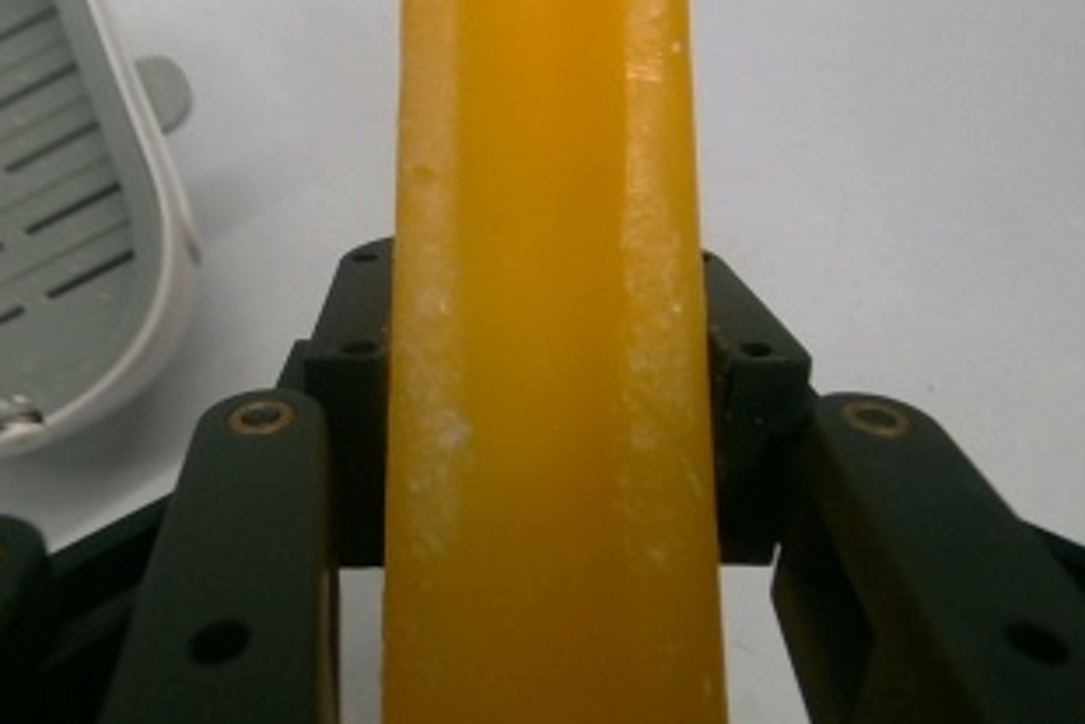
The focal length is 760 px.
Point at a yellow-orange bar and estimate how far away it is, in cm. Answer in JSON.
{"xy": [551, 599], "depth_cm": 7.1}
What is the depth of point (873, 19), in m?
0.261
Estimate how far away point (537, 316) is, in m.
0.076
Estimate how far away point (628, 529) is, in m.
0.072
